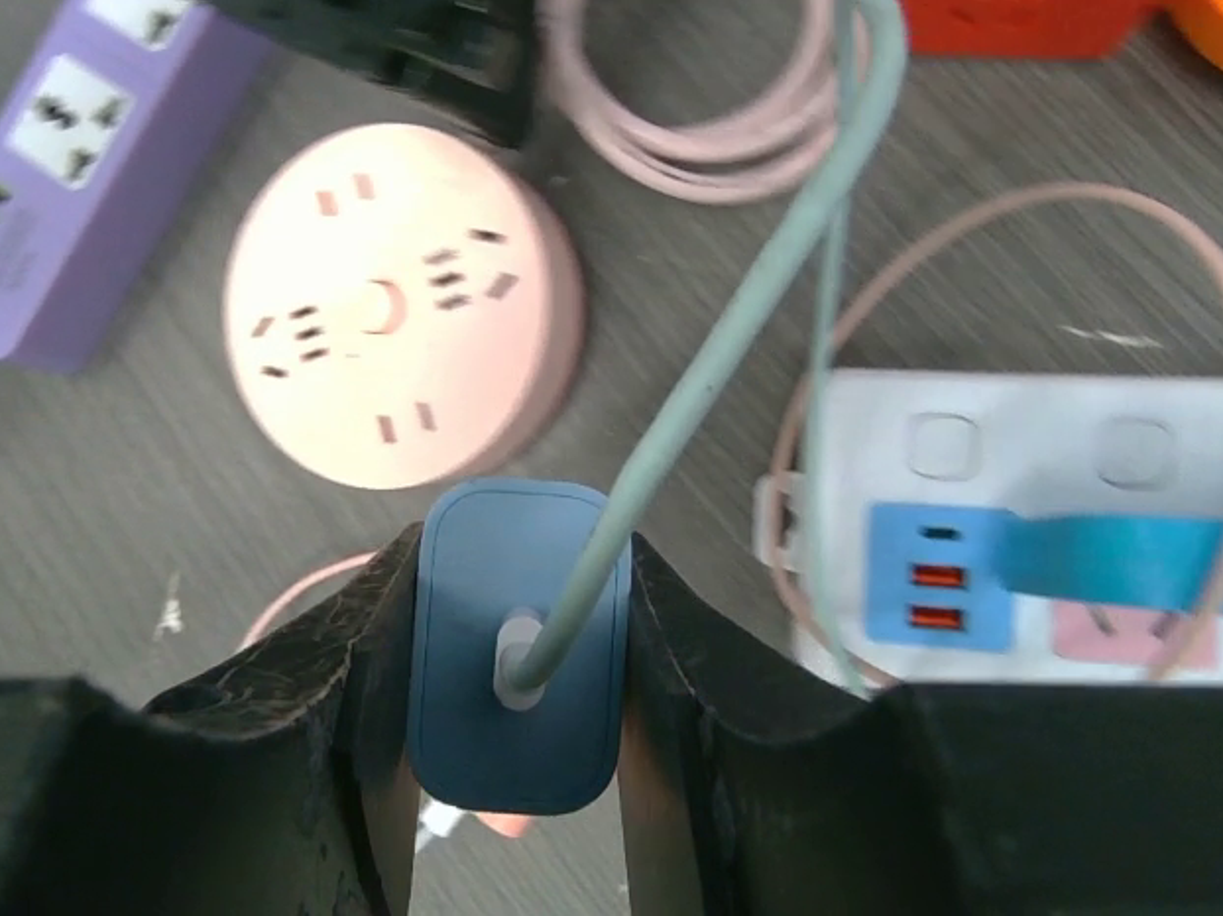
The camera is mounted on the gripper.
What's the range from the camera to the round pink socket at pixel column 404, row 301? around 0.231m
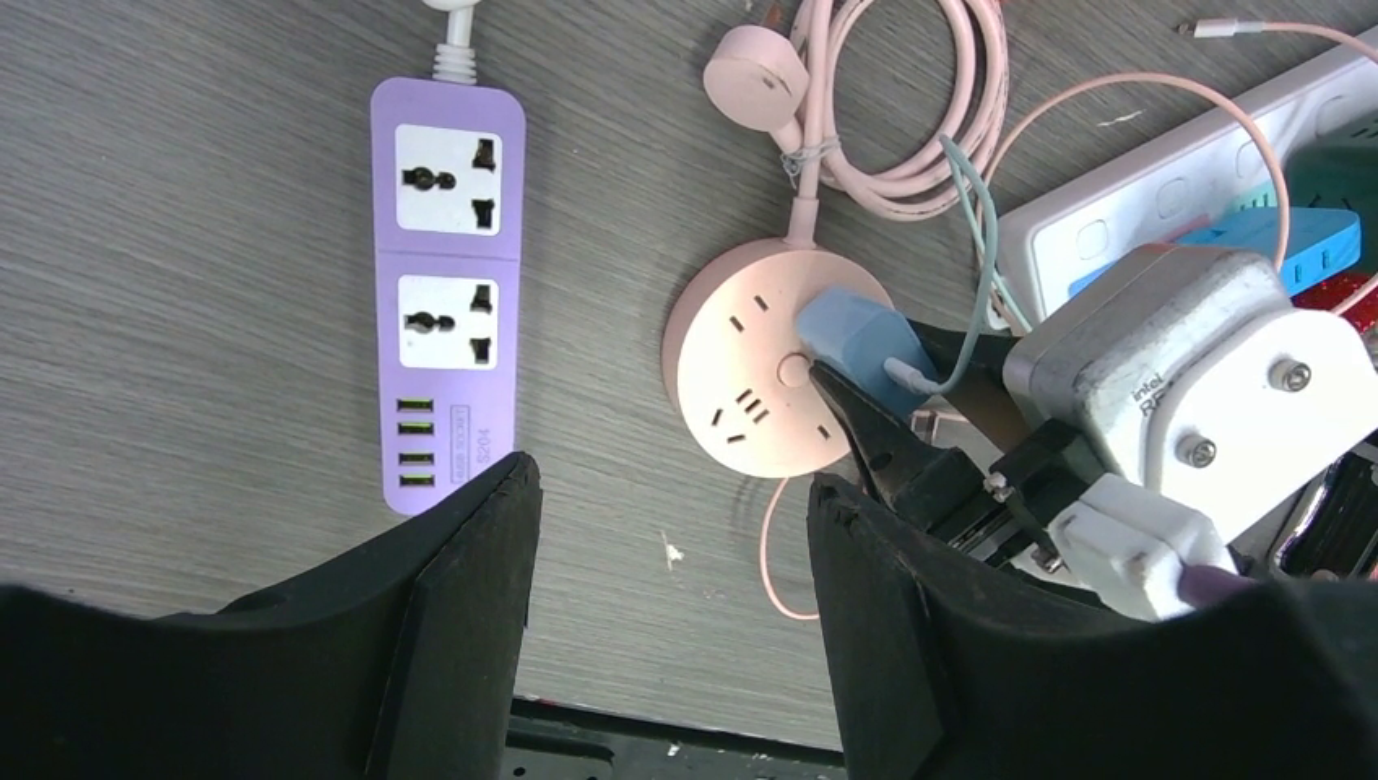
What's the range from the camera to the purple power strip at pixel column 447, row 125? around 0.229m
